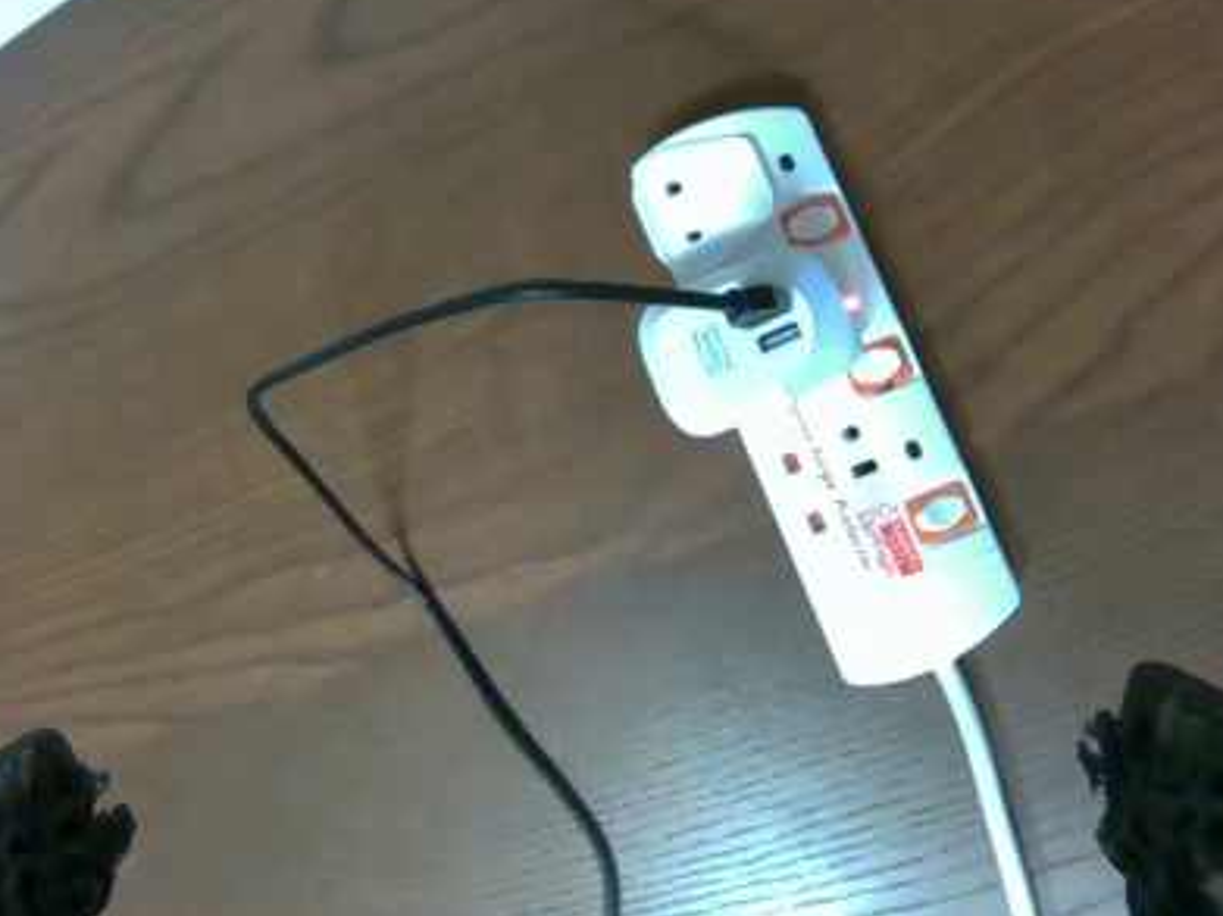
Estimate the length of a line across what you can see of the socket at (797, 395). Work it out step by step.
Physical span ≈ 20.6 cm
Edges: (678, 132), (922, 673)
Apparent span = √((922 − 678)² + (673 − 132)²) = 593 px
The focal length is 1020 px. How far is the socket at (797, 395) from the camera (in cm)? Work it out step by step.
Distance = focal length × physical span ÷ apparent span = 1020 × 20.6 ÷ 593 = 35.4 cm
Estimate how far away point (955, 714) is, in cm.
36.0
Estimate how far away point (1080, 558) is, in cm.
34.8
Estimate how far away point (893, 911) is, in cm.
37.2
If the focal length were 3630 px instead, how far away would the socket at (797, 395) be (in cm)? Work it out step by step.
Distance = focal length × physical span ÷ apparent span = 3630 × 20.6 ÷ 593 = 126.1 cm
